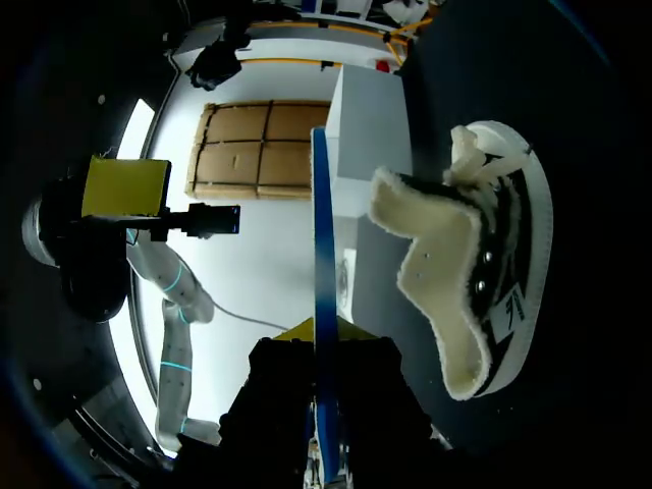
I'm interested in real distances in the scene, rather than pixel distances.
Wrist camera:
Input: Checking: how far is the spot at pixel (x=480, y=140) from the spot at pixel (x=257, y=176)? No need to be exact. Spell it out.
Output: one hundred forty-four centimetres
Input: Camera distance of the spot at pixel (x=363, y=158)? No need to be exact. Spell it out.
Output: thirty-five centimetres
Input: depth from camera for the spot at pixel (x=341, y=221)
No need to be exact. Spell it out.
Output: one hundred fifty-five centimetres
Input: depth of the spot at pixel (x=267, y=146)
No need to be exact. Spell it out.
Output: one hundred thirty-eight centimetres
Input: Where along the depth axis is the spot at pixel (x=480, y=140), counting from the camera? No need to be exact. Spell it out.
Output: fourteen centimetres
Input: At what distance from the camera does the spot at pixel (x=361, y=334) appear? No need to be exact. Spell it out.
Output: nine centimetres
